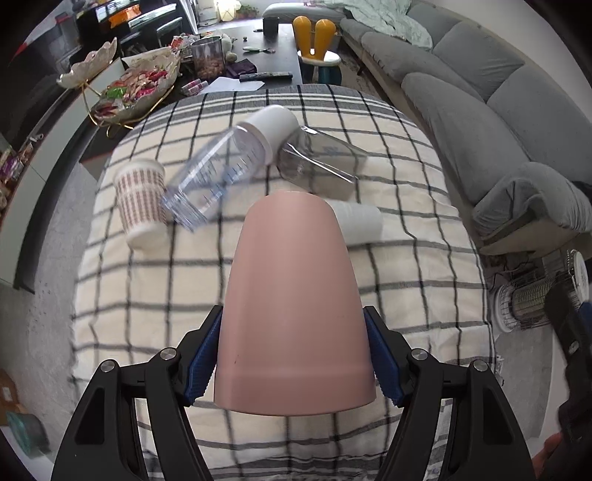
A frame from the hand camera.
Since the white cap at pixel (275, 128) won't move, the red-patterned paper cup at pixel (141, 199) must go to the right in the image to meet it.
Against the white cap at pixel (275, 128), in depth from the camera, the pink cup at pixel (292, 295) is closer.
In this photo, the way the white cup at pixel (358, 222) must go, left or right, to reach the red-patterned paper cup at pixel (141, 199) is left.
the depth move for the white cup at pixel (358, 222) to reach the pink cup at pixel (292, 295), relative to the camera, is closer
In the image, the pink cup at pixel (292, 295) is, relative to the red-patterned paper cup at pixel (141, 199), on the right.
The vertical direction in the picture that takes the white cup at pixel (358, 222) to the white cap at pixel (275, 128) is up.
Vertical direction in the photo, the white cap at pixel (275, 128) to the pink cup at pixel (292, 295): down.
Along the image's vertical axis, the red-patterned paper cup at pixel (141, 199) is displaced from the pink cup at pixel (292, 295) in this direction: up.
